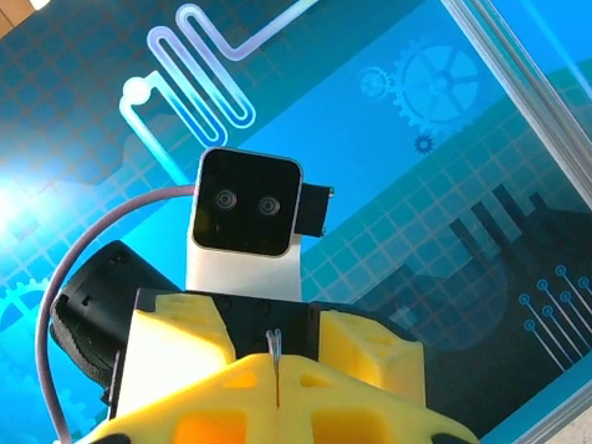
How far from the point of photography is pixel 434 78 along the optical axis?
2.464ft

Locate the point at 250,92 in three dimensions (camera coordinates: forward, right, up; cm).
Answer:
(72.6, -6.9, 19.6)

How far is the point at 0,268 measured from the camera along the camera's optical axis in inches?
27.99

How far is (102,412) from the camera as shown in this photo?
747 millimetres

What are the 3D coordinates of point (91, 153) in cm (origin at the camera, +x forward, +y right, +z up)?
(71.0, -30.7, 10.2)

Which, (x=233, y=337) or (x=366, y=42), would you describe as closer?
(x=233, y=337)

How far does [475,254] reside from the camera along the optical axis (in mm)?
783

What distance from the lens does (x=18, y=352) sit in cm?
72.4

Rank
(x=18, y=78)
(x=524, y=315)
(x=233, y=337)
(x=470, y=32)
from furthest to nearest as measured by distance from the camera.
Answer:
(x=524, y=315), (x=470, y=32), (x=18, y=78), (x=233, y=337)

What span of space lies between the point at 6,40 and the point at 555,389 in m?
0.999

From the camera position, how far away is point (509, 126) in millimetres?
768

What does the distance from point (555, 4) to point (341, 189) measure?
1.220 feet

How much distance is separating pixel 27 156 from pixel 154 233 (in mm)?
221

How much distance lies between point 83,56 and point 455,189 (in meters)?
0.600

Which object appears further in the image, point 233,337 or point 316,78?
point 316,78

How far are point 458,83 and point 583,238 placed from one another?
31.9 centimetres

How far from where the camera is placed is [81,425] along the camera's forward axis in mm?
744

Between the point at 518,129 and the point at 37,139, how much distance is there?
73.5 centimetres

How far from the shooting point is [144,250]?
727 mm

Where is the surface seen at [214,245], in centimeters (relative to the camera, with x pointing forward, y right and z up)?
(20.3, -3.4, -1.0)

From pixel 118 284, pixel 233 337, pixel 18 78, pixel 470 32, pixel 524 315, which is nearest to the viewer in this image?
pixel 233 337

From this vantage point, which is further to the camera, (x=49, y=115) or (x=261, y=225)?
(x=49, y=115)

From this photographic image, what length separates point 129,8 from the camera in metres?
0.693
